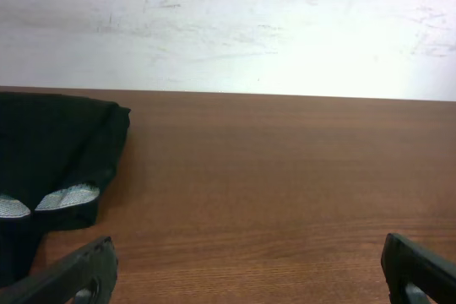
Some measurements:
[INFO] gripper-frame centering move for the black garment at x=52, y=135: Left: 23.2cm / down: 5.0cm.
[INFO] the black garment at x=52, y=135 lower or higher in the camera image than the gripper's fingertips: Higher.
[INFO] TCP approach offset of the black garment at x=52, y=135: 22.2cm.
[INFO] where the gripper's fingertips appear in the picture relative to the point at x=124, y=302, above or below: Above.
